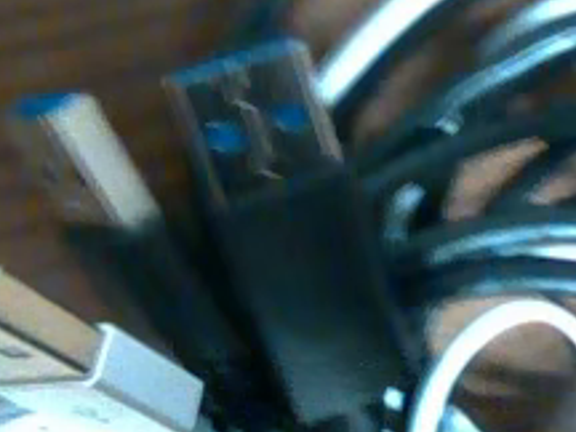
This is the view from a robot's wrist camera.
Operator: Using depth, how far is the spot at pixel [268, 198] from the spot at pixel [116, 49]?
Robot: 0.026 metres
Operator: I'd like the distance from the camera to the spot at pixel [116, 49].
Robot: 0.100 metres
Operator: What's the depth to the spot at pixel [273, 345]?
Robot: 0.096 metres
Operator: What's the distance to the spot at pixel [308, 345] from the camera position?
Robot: 0.097 metres
